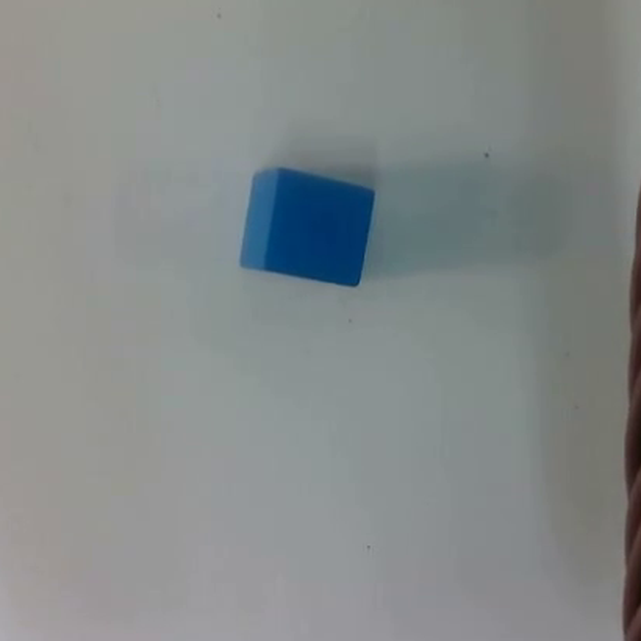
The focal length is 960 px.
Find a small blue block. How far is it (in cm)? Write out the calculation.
Location: (308, 225)
Opposite edges: (247, 215), (368, 236)
Span in pixels = sqrt((368 - 247)**2 + (236 - 215)**2) = 123 px
True span ~ 3.6 cm
Depth = focal length * true span / span in pixels = 960 * 3.6 / 123 = 28.1 cm
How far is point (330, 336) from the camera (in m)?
0.301
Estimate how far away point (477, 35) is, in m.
0.315
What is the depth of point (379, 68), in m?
0.303
